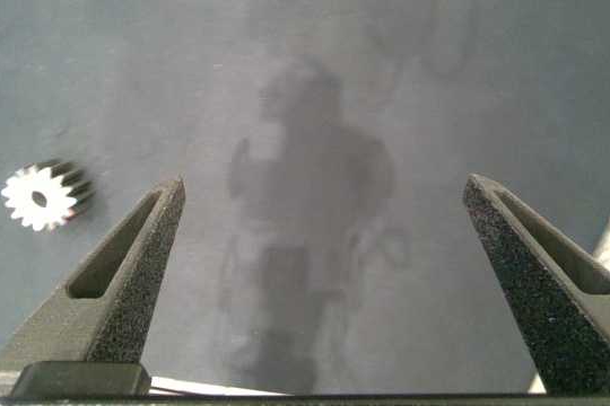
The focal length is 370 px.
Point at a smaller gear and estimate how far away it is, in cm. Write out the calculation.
Location: (49, 192)
Edge pixels: (28, 167), (67, 223)
Size in pixels = √((67 − 28)² + (223 − 167)²) = 68 px
Real size ≈ 4.9 cm
Depth = focal length × real size ÷ size in pixels = 370 × 4.9 ÷ 68 = 26.7 cm
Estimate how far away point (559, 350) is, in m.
0.080
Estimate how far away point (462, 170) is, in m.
0.300
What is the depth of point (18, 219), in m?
0.314
